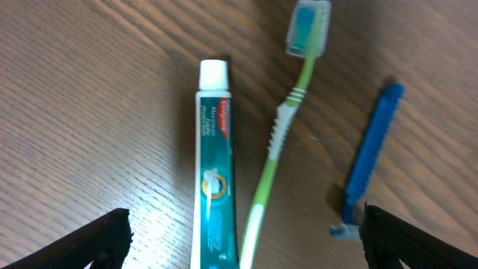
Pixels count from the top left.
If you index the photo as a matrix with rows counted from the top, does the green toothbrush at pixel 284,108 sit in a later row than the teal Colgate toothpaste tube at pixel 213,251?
No
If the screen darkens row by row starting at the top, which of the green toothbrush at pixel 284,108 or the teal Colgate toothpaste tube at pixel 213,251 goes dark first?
The green toothbrush
